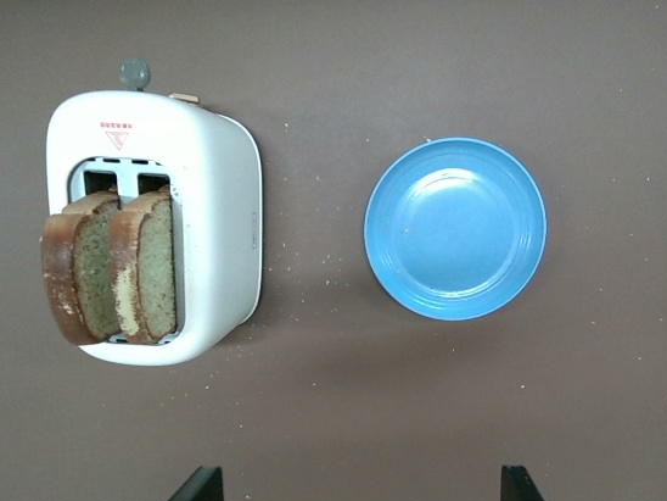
Suppose the white toaster gets flicked horizontally so it crosses the whole picture before leaving. Does it go left or right?
Answer: Right
In the camera image, with column numbers increasing leftward, does the white toaster have a smaller or larger column number than the gripper?
Answer: Larger
